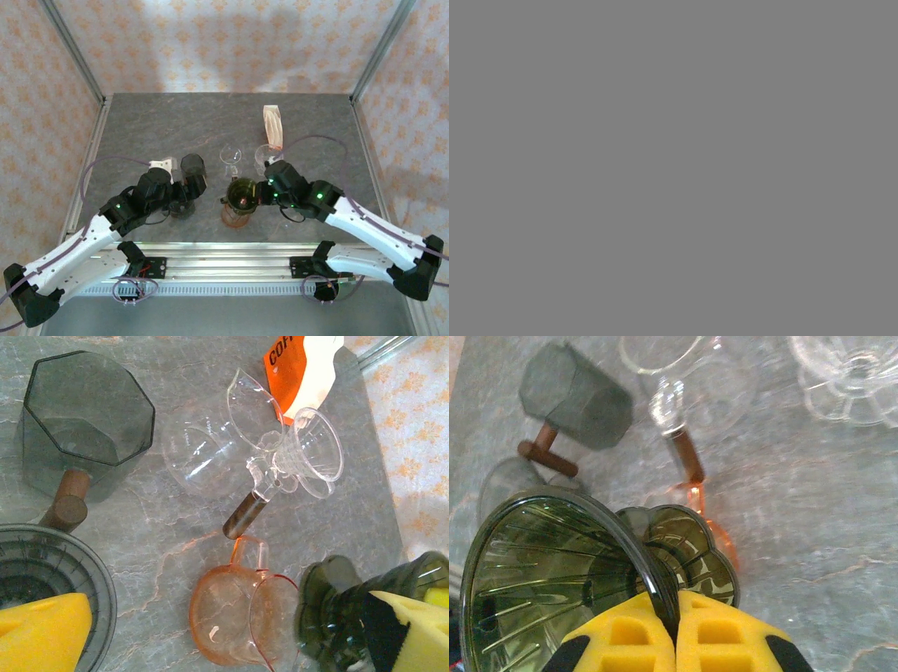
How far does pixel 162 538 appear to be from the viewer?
29.2cm

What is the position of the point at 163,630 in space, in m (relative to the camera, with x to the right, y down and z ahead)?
(-0.057, 0.124, 0.269)

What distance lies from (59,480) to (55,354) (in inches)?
6.29

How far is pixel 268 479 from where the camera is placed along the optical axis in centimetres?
26.0

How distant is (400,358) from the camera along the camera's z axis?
0.727 meters

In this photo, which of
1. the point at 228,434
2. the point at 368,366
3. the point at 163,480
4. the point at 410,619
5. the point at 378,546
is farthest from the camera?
the point at 368,366

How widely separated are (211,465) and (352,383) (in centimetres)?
55.9

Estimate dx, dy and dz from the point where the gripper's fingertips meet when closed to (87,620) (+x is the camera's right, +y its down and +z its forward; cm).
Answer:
(-4.7, 0.5, 0.0)

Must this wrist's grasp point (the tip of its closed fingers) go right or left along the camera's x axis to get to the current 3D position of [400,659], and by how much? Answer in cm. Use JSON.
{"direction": "right", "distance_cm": 4.7}

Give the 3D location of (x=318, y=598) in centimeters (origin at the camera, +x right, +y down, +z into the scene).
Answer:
(6.8, 6.5, 19.0)

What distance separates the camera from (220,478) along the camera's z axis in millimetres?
357

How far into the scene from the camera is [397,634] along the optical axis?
75 mm

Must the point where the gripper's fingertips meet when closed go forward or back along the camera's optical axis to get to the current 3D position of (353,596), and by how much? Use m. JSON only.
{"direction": "forward", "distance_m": 0.078}

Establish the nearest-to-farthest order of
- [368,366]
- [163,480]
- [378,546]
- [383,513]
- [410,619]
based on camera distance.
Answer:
[410,619] < [163,480] < [378,546] < [383,513] < [368,366]

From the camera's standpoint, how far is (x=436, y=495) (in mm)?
647

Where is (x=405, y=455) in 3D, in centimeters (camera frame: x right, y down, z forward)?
(47.6, -12.6, 70.4)

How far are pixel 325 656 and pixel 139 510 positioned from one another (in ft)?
0.682

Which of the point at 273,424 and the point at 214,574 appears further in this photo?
the point at 273,424

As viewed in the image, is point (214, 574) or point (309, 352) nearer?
point (214, 574)

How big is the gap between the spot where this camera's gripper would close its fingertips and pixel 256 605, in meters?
0.158

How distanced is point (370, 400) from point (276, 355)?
47.5cm

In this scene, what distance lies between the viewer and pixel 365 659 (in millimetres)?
154

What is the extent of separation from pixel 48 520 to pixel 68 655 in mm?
107

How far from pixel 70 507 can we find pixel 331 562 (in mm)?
186

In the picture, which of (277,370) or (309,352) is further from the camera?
(277,370)

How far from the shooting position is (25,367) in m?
0.253

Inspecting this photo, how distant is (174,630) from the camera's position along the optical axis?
27.6 cm
